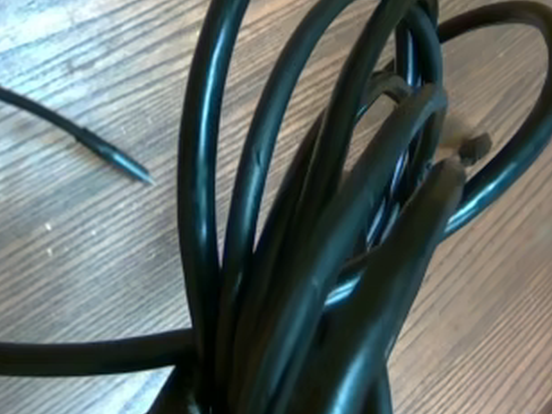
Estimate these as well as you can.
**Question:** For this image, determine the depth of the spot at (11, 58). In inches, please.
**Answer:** 9.2 inches

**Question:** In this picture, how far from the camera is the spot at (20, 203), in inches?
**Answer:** 9.4 inches

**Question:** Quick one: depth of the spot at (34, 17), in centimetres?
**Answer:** 23.8 centimetres

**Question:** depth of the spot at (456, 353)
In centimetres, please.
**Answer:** 36.0 centimetres

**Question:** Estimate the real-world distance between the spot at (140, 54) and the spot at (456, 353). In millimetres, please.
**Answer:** 252 millimetres

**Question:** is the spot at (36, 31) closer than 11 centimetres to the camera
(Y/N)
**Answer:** N

